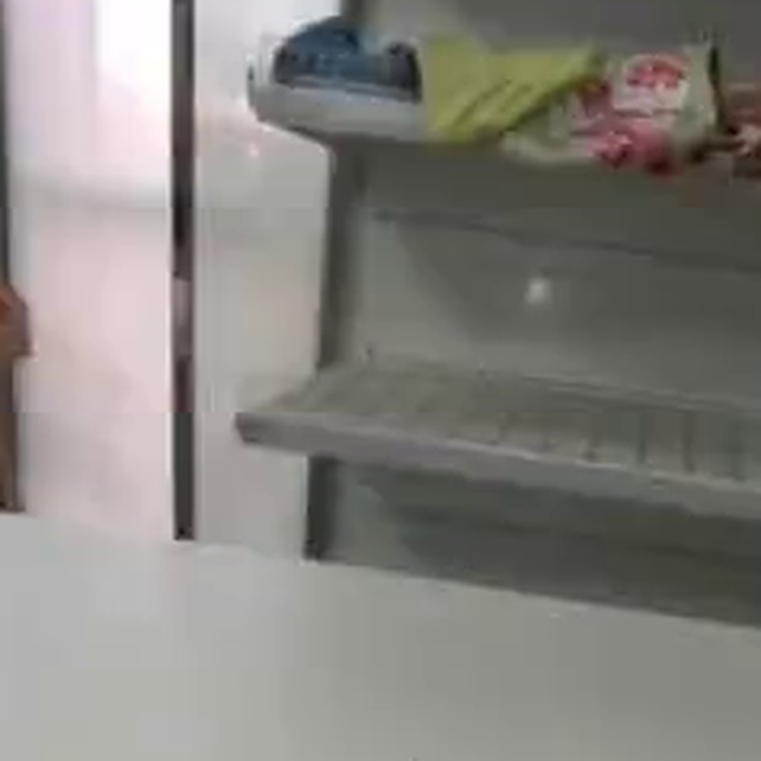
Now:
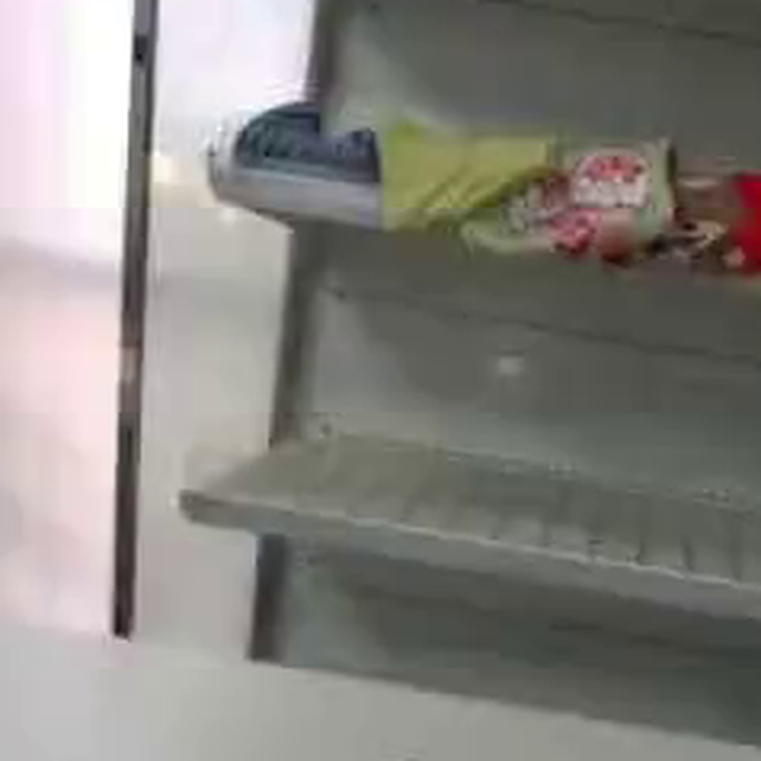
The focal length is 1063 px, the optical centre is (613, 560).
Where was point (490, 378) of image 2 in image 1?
[534, 296]
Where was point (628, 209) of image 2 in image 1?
[670, 115]
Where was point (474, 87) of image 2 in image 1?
out of view
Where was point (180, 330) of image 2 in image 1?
[226, 262]
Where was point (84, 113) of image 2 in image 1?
[119, 41]
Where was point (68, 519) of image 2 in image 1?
[123, 450]
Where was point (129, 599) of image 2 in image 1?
[192, 520]
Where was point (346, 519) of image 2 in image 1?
[398, 438]
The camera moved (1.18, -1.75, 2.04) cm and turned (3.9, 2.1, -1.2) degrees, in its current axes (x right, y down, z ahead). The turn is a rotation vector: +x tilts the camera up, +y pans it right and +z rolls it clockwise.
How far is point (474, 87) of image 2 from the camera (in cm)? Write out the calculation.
Same point in image 1: out of view, so can't triangulate
Estimated depth ≈ 145.7 cm
